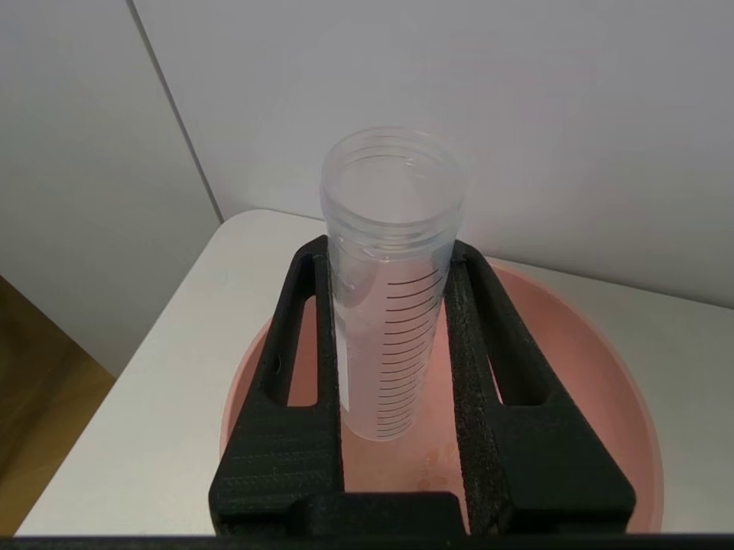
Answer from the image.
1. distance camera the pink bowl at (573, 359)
202 millimeters.
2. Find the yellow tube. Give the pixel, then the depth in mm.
Yellow tube not visible.
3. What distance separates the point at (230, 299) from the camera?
312 millimeters.
